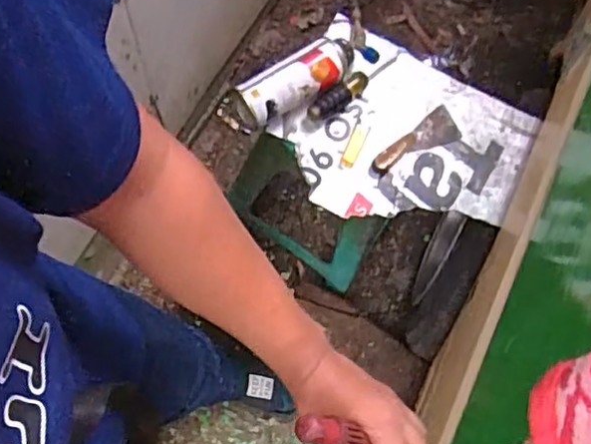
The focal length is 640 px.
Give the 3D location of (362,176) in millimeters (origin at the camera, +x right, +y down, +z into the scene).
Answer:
(95, -61, 959)

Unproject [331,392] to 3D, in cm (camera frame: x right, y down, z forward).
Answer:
(2.7, 13.6, 48.9)

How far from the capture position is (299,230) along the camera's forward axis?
1.438 metres

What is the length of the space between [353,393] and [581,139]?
2.105ft

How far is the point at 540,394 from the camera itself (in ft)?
1.205

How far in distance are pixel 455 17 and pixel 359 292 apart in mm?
656

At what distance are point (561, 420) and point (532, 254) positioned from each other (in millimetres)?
619

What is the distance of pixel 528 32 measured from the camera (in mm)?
1496

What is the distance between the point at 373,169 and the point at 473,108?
0.188m

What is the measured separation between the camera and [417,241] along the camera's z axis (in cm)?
137.0

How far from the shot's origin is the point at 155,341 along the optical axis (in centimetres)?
66.1

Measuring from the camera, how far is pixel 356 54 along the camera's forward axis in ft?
3.215

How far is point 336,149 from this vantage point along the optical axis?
97.0cm

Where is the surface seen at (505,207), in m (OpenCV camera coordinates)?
(0.296, -0.014, 0.933)

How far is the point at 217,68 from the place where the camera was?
1332 mm

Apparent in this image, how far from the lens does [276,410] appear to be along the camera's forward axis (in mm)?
1254
